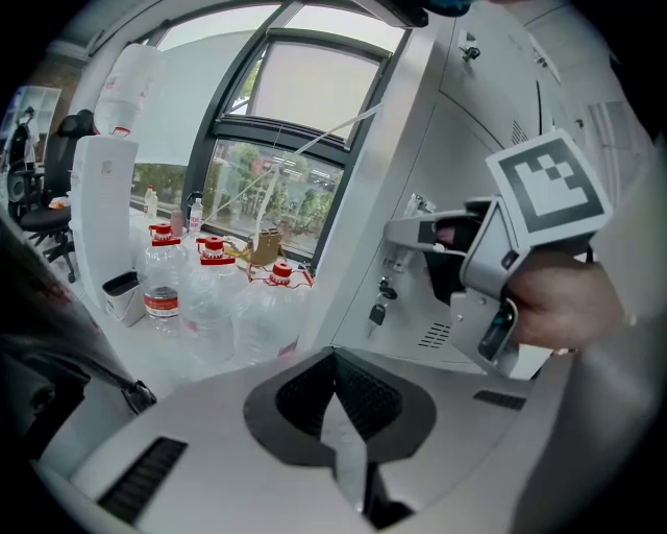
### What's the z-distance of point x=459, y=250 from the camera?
10.0 cm

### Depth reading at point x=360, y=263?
21.5 cm

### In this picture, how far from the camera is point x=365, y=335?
26.3 cm

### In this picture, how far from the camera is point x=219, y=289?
43.7 cm

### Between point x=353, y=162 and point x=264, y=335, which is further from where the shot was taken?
point x=353, y=162

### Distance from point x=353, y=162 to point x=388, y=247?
77.5 cm

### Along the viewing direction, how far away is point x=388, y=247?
20.8 cm

